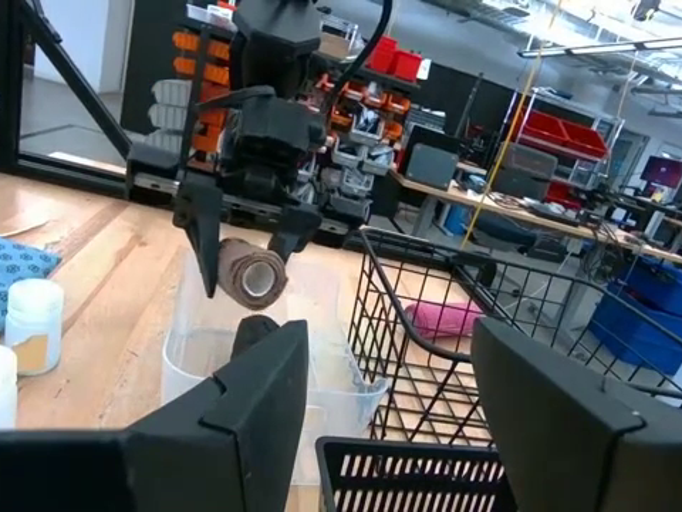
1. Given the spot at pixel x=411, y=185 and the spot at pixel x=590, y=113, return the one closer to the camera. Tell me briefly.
That would be the spot at pixel x=411, y=185.
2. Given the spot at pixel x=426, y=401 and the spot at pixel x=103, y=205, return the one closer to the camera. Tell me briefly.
That would be the spot at pixel x=426, y=401.
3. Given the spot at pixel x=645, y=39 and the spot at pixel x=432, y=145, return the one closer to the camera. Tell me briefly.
That would be the spot at pixel x=432, y=145.
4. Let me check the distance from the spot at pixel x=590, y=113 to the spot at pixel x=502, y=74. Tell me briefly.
Somewhere around 0.95m.
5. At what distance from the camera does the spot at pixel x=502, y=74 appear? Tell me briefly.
Somewhere near 4.64m.
